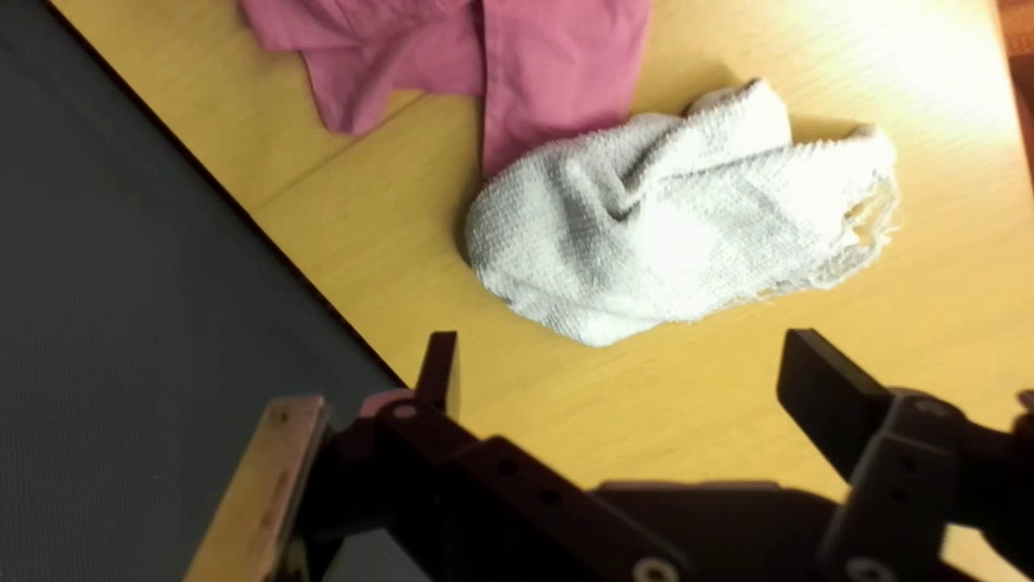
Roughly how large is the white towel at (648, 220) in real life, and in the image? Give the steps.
Real size ≈ 27.6 cm
Endpoints: (472, 266), (894, 157)
Size in the image = sqrt((894 - 472)^2 + (266 - 157)^2) = 436 px
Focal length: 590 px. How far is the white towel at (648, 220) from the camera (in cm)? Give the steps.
Depth = focal length * real size / size in the image = 590 * 27.6 / 436 = 37.3 cm
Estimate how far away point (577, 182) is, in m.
0.360
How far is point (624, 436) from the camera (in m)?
0.522
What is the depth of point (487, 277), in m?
0.418
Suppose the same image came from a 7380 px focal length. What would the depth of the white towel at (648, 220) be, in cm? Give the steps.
Depth = focal length * real size / size in the image = 7380 * 27.6 / 436 = 467.2 cm
